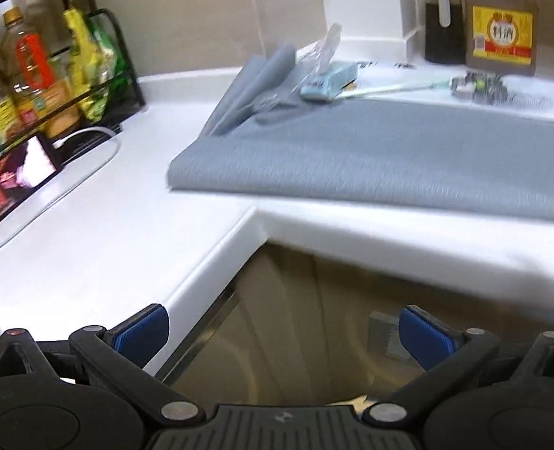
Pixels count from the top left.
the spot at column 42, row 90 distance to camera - 18.4in.
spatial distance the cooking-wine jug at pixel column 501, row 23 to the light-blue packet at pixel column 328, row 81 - 14.3in.
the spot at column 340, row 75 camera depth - 19.1in.
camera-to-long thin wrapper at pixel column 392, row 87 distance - 19.3in.
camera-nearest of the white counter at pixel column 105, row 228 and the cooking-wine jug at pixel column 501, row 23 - The white counter.
